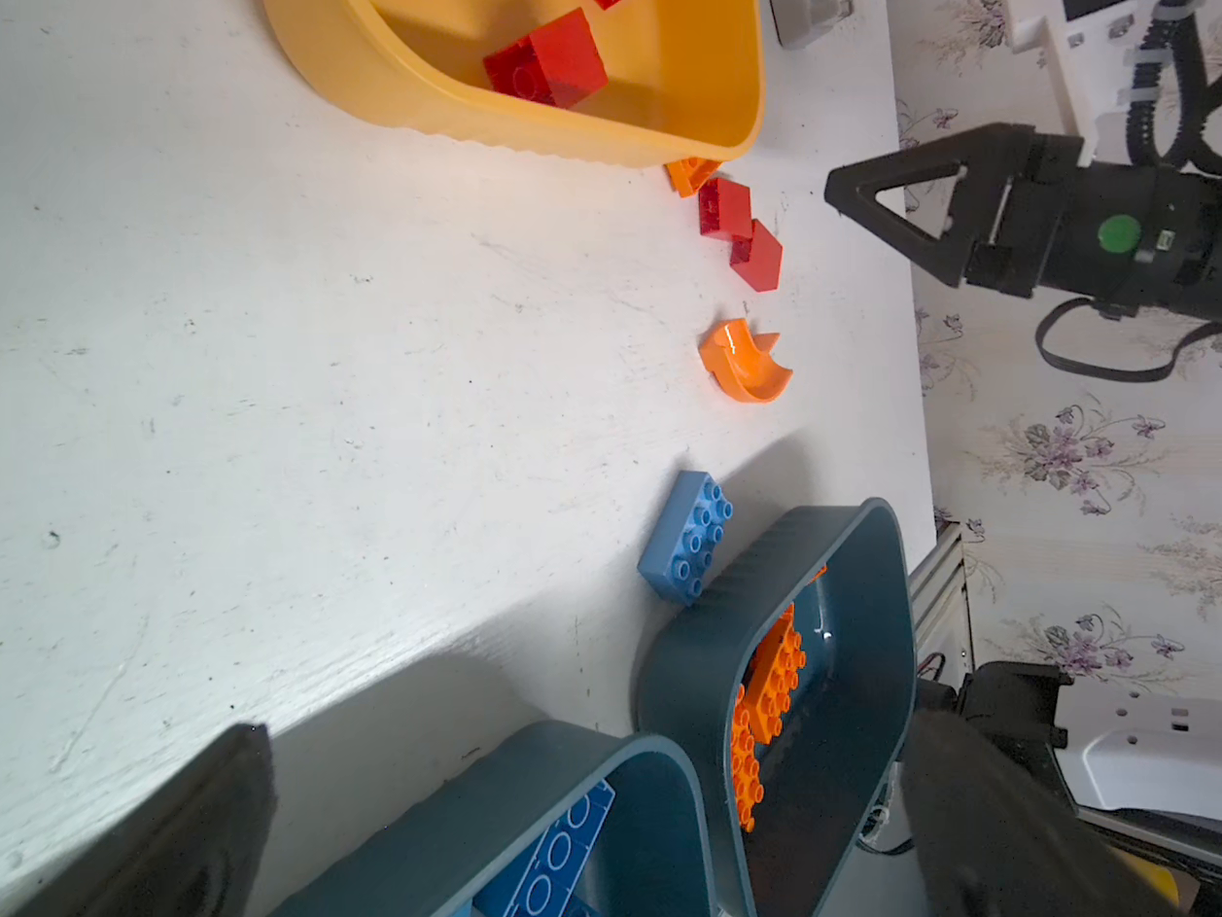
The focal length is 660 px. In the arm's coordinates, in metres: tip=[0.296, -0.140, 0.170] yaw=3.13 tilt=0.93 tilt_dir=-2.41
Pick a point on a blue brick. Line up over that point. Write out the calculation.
Blue brick: pixel (696, 512)
Where the gripper would land: (231, 596)
Gap right in the image ≈ 0.230 m
Gap up in the image ≈ 0.012 m
Image right, in the arm's axes = (cos(yaw), sin(yaw)) = (cos(3.13), sin(3.13)) = (-1.000, 0.012)
Image up, in the arm's axes = (-sin(yaw), cos(yaw)) = (-0.012, -1.000)
Move = gap right · image right + gap up · image up = 0.230 · (-1.000, 0.012) + 0.012 · (-0.012, -1.000) = (-0.230, -0.009) m
Goal = tip + move = (0.296, -0.140) + (-0.230, -0.009) = (0.066, -0.149) m
Length of the move = √((-0.230)² + (-0.009)²) = 0.230 m
Lined up to begin with (within 0.02 m)? 0.230 ≥ 0.02, so no
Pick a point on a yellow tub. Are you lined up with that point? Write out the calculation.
Yellow tub: pixel (366, 38)
Where the gripper would land: (231, 596)
Gap right in the image ≈ 0.009 m
Gap up in the image ≈ 0.151 m
Image right, in the arm's axes = (cos(yaw), sin(yaw)) = (cos(3.13), sin(3.13)) = (-1.000, 0.012)
Image up, in the arm's axes = (-sin(yaw), cos(yaw)) = (-0.012, -1.000)
Move = gap right · image right + gap up · image up = 0.009 · (-1.000, 0.012) + 0.151 · (-0.012, -1.000) = (-0.011, -0.151) m
Goal = tip + move = (0.296, -0.140) + (-0.011, -0.151) = (0.285, -0.291) m
Length of the move = √((-0.011)² + (-0.151)²) = 0.151 m
Lined up (within 0.02 m)? 0.151 ≥ 0.02, so no
